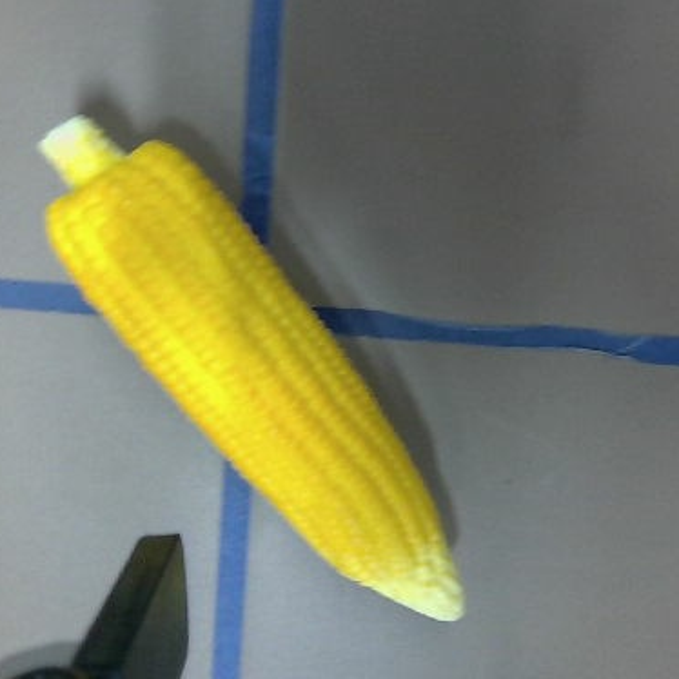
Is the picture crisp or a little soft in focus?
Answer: A little soft and blurry
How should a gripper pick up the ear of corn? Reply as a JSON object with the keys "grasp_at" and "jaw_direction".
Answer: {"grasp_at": "near the middle of its length", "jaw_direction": "closing across its narrow width"}
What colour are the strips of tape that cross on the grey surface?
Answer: The strips of tape are blue.
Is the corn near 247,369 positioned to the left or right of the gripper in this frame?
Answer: left
